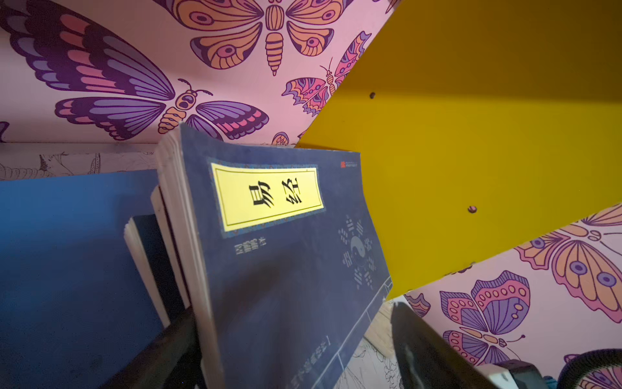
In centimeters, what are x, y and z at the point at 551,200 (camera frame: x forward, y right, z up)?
(15.5, 16.0, -0.4)

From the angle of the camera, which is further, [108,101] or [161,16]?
[108,101]

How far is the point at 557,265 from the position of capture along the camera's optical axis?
16.72 inches

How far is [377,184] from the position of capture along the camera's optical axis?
22.4cm

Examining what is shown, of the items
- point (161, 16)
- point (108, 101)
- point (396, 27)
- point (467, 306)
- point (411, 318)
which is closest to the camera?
point (411, 318)

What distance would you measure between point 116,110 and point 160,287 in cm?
31.2

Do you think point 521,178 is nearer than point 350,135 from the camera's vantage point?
Yes

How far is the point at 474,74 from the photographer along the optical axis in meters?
0.17

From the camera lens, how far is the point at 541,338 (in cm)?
45.5

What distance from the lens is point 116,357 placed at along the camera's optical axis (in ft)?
0.34

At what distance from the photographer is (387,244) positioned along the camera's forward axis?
0.749 ft

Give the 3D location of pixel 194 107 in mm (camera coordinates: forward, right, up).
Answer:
(364, -202, 141)

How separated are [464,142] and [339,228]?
0.12m

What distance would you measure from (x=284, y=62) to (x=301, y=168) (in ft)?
1.08

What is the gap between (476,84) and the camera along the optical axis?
0.546 feet

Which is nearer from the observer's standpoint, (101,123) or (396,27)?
(396,27)

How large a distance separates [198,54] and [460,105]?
0.33 meters

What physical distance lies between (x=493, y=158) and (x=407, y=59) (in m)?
0.10

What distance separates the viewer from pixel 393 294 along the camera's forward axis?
0.23 m

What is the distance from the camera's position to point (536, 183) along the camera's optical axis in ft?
0.52

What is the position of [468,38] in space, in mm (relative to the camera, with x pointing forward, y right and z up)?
(165, 115, 107)

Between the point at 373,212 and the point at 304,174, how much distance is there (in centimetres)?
10.3

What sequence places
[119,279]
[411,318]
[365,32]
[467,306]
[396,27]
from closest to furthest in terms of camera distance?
[411,318]
[119,279]
[396,27]
[365,32]
[467,306]
